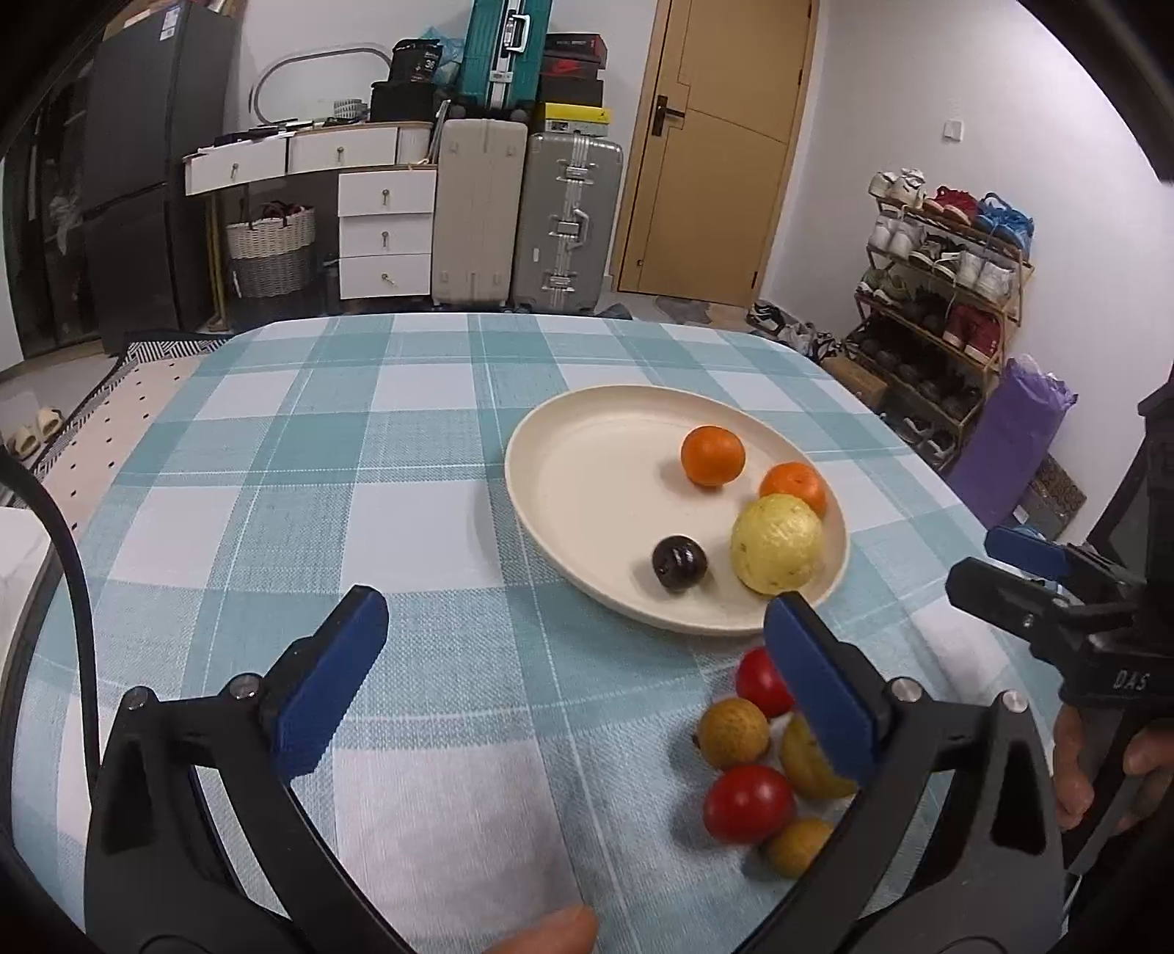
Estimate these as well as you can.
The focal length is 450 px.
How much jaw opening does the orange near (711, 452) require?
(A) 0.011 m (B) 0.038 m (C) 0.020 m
B
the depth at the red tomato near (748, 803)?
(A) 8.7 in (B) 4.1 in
B
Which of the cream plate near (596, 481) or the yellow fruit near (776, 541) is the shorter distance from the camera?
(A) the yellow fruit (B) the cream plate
A
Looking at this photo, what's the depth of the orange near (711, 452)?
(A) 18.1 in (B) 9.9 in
B
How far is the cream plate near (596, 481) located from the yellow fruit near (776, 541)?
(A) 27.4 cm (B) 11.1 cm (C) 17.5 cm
B
